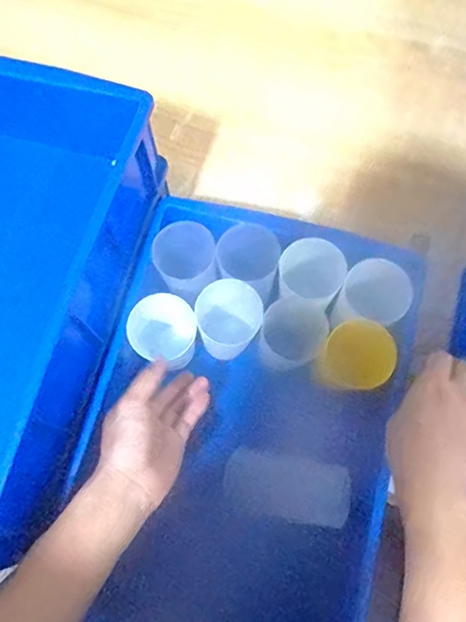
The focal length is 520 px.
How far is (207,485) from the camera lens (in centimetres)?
50.0

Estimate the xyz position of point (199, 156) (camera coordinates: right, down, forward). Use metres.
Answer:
(-0.042, -0.195, 0.664)

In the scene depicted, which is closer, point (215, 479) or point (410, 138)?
point (215, 479)

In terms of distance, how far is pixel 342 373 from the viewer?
1.571ft

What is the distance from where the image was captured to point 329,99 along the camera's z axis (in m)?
0.675

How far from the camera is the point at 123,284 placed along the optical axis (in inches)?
19.95

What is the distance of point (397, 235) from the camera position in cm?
63.0

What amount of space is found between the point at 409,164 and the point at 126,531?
52.7cm

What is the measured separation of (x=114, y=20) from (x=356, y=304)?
0.505 metres

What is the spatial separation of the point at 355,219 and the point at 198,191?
0.196 meters

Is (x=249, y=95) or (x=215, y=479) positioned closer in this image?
(x=215, y=479)

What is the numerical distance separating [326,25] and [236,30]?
0.121 m

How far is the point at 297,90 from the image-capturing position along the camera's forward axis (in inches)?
26.68

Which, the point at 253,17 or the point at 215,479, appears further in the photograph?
the point at 253,17

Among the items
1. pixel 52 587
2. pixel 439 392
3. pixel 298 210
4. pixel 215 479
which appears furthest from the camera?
pixel 298 210

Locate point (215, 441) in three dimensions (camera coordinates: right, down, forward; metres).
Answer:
(-0.018, 0.134, 0.535)

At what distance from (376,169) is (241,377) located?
0.311 m

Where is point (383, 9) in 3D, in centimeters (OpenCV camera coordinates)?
(20.3, -40.5, 70.9)

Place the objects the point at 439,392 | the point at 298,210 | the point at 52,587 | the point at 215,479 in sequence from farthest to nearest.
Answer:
the point at 298,210 > the point at 215,479 > the point at 439,392 > the point at 52,587

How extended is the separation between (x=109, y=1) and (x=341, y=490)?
0.673 metres

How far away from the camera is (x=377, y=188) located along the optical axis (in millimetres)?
643

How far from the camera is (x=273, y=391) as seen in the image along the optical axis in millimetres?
549

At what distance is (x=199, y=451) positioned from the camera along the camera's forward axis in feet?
1.737
